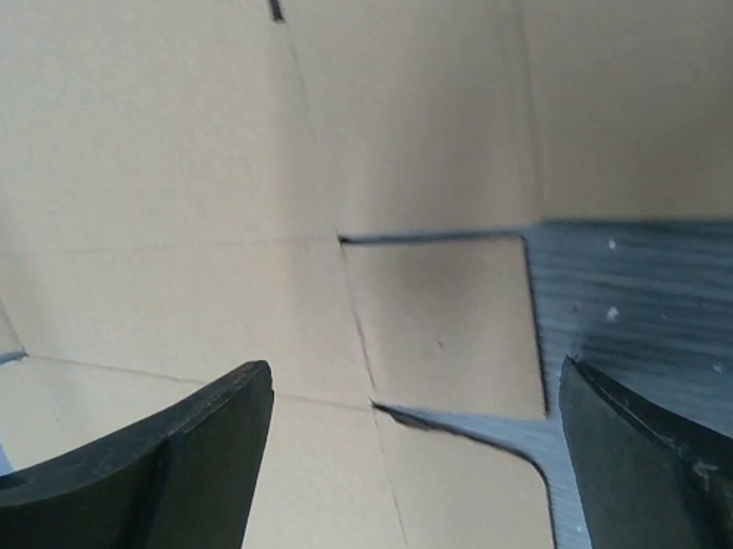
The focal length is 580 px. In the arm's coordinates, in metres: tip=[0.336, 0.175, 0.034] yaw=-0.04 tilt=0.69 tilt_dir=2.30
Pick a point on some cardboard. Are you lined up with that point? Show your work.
Cardboard: pixel (444, 305)
Spot straight below the gripper: (450, 336)
Offset right in the image ≈ -0.001 m
Offset up in the image ≈ 0.010 m
Image right, in the arm's axes = (cos(yaw), sin(yaw)) = (cos(-0.04), sin(-0.04)) = (0.999, -0.040)
Image up, in the arm's axes = (-sin(yaw), cos(yaw)) = (0.040, 0.999)
Move = offset right × image right + offset up × image up = -0.001 × (0.999, -0.040) + 0.010 × (0.040, 0.999) = (-0.001, 0.010) m
New position = tip + move = (0.336, 0.175) + (-0.001, 0.010) = (0.335, 0.185) m
Length of the move = √((-0.001)² + 0.010²) = 0.010 m
Lined up (within 0.02 m)? 0.010 < 0.02, so yes
